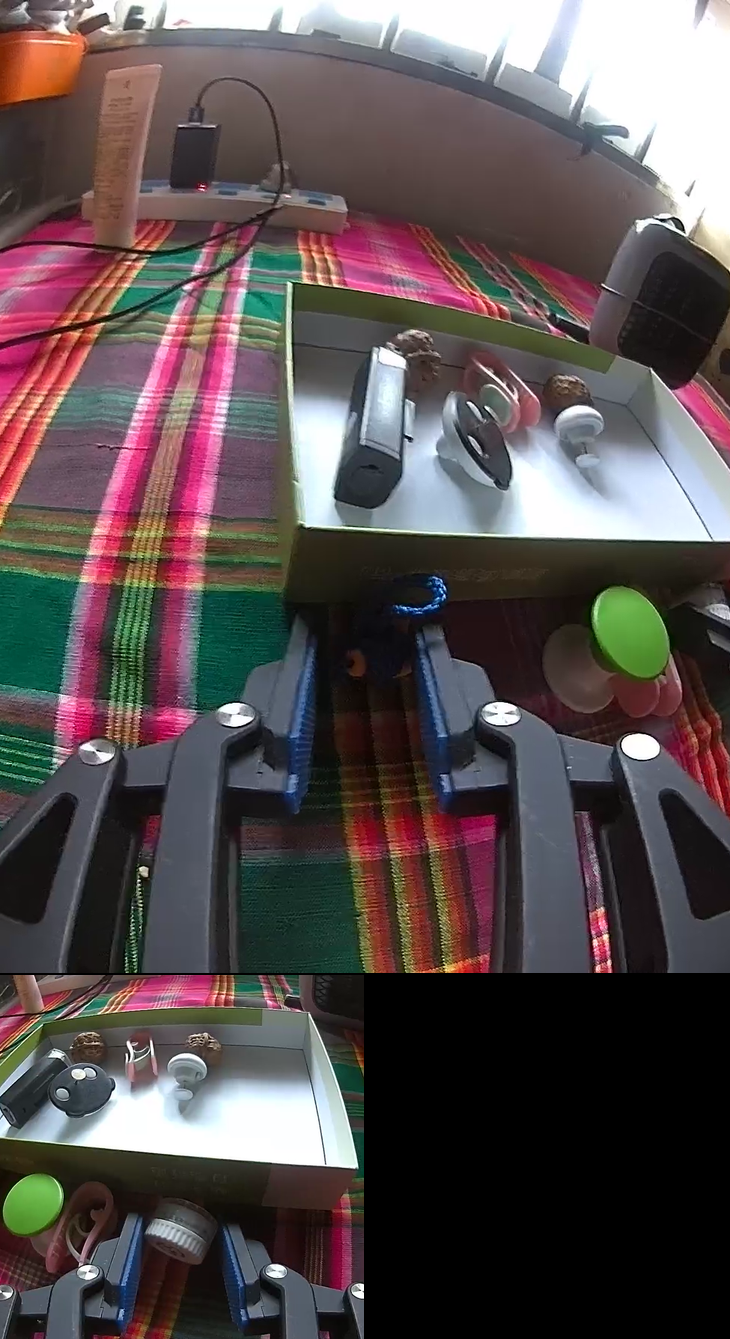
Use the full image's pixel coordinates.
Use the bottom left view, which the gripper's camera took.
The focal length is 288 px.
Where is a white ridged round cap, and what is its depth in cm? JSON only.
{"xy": [180, 1238], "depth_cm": 10.2}
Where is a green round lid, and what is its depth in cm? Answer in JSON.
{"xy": [33, 1204], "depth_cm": 11.5}
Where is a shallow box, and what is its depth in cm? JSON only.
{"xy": [134, 1165], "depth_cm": 12.4}
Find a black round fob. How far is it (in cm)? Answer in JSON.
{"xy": [82, 1088], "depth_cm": 18.4}
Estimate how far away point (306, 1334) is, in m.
0.05
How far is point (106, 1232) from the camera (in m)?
0.12
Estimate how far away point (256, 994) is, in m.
0.30
